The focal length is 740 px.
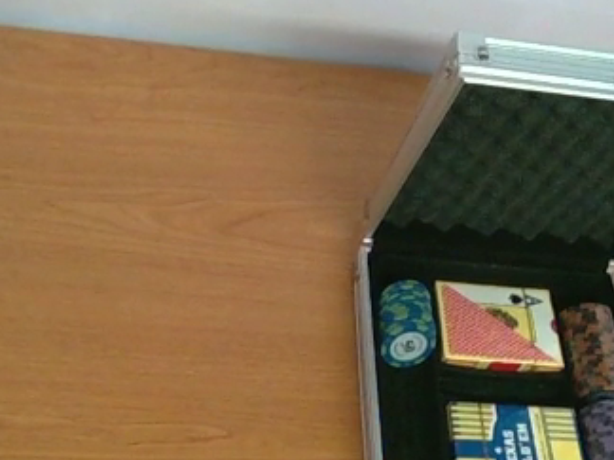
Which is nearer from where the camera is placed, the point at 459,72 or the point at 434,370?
the point at 459,72

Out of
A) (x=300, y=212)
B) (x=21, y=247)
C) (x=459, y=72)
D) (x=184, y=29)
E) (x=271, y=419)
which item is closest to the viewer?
(x=459, y=72)

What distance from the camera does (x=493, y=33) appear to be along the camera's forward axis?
2.317 feet

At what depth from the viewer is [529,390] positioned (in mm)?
535

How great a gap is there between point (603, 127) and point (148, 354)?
0.327 meters

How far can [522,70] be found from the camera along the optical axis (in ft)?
1.283

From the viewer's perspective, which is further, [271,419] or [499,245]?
[499,245]

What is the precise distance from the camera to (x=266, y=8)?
0.677m

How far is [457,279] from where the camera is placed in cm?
56.8

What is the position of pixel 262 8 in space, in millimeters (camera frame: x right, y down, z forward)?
(-41, -201, 677)

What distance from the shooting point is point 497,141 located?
0.442m

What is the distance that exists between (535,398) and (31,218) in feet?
1.305

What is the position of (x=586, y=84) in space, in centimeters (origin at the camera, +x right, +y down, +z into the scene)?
(14.7, -7.6, 39.5)

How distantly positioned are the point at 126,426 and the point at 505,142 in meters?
0.300

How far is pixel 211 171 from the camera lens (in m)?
0.621

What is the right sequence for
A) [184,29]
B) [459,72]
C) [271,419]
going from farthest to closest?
[184,29]
[271,419]
[459,72]

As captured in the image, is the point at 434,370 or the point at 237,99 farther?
the point at 237,99

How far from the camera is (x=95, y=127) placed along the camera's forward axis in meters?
0.627

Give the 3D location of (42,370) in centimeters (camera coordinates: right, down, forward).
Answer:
(-17.9, 9.5, 49.3)

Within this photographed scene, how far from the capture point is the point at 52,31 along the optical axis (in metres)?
0.688

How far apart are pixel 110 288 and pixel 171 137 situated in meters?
0.158

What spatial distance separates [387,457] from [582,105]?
0.251m

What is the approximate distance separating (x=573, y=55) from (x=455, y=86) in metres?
0.067
